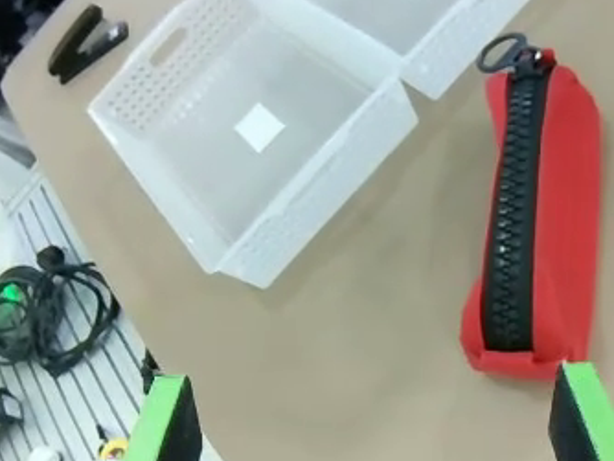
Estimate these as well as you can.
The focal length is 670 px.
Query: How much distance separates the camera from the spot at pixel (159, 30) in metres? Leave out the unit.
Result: 0.663
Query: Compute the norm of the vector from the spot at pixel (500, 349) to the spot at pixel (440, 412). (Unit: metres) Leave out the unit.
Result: 0.099
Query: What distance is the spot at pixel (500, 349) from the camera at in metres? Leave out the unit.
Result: 0.364
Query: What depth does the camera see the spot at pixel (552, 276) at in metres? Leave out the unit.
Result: 0.359
